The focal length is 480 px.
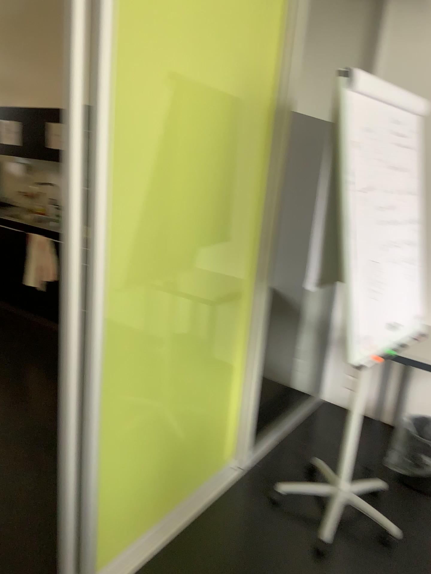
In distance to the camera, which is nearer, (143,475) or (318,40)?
(143,475)

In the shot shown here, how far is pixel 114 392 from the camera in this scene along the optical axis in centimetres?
165

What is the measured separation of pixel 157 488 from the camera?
205 cm

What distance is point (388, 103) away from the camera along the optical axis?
1.82 m

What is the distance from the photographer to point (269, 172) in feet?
6.91

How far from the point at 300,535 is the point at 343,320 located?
1436 millimetres

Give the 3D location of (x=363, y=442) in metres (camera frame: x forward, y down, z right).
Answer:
(2.94, 0.99, 0.92)

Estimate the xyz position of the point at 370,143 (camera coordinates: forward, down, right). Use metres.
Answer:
(1.85, -0.53, 0.60)

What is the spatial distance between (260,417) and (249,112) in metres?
1.93

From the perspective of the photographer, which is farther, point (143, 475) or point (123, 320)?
point (143, 475)

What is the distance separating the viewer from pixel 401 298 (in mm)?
2041

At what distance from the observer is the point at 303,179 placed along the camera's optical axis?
3.15 meters

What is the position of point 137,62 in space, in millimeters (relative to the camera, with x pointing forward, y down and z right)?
(1431, -653, -232)

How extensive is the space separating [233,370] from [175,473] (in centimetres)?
53

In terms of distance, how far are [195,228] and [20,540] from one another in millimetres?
1460

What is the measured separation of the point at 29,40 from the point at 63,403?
13.2ft

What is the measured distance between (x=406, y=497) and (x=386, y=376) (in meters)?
0.83

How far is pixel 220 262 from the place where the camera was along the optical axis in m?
1.97

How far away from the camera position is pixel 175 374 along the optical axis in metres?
1.95

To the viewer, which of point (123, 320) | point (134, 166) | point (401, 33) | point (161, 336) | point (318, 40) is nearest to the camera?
point (134, 166)

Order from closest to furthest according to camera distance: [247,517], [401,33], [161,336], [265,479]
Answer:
[161,336], [247,517], [265,479], [401,33]

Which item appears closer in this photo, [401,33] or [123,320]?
[123,320]

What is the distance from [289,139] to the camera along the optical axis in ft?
9.88
